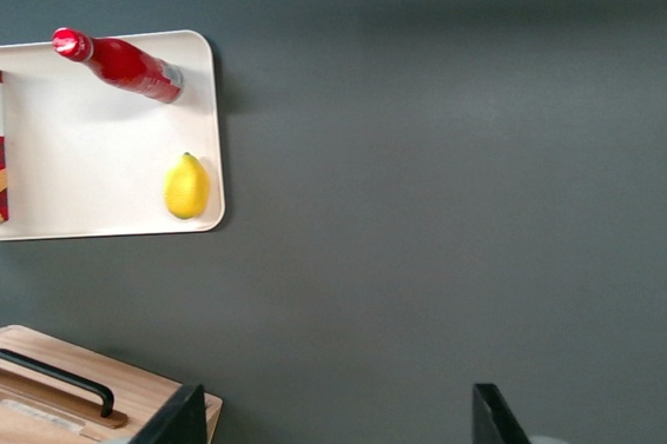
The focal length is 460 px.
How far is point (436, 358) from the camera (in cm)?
62.2
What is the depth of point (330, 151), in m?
0.604
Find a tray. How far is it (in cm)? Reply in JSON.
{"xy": [93, 146], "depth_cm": 63.0}
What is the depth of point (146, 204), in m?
0.631
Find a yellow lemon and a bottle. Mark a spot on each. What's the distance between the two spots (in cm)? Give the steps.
Yellow lemon: pixel (187, 183), depth: about 58.3 cm
Bottle: pixel (123, 65), depth: about 48.9 cm
Offset across the image: about 12.3 cm
Depth offset = 58.3 - 48.9 = 9.4 cm
Distance = sqrt(offset across the image^2 + depth offset^2) = sqrt(12.3^2 + 9.4^2) = 15.5 cm
